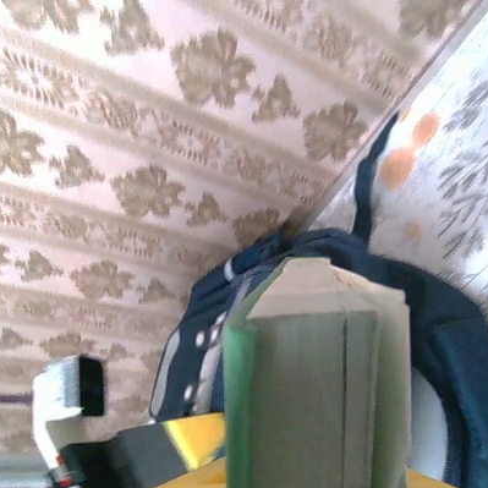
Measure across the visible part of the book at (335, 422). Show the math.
Physical size ≈ 2.0 cm
Edges: (226, 422), (409, 422)
Apparent size = 409 - 226 = 183 px
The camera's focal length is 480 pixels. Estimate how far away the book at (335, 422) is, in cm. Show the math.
Distance from the camera = focal length * physical size / apparent size = 480 * 2.0 / 183 = 5.2 cm
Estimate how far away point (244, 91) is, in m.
0.422
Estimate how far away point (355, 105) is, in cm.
46.1
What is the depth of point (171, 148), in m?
0.449
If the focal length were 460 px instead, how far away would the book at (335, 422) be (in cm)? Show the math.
Distance from the camera = focal length * physical size / apparent size = 460 * 2.0 / 183 = 5.0 cm
